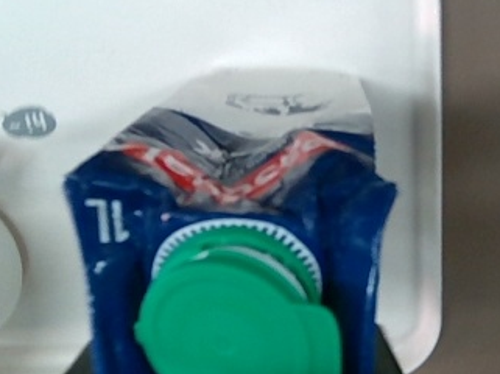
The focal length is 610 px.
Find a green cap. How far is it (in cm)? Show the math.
Location: (232, 329)
Edges: (139, 318), (334, 318)
Apparent size = 334 - 139 = 195 px
True size: about 3.2 cm
Depth = focal length * true size / apparent size = 610 * 3.2 / 195 = 10.0 cm
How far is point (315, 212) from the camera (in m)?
0.101
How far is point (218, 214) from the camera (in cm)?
9.9
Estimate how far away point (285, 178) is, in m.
0.111
